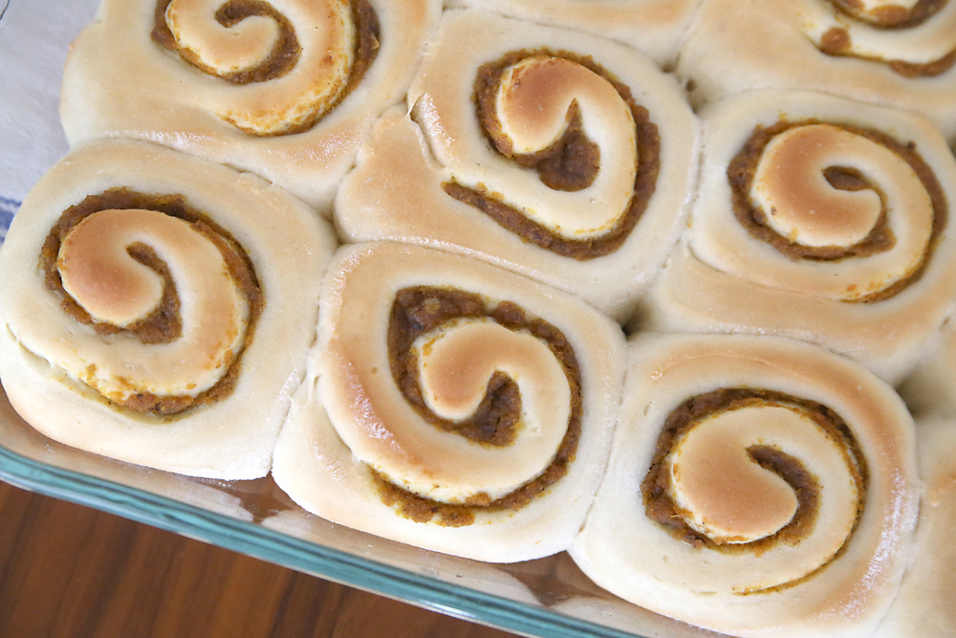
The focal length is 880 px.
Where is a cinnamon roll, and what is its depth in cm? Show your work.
Location: (531, 160)
Opposite edges: (370, 140), (694, 177)
Size in the image = sqrt((694 - 370)^2 + (177 - 140)^2) = 326 px
True size ≈ 7.5 cm
Depth = focal length * true size / size in the image = 880 * 7.5 / 326 = 20.2 cm
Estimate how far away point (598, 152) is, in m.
0.202
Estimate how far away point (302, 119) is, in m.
0.206
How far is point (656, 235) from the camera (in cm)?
20.4
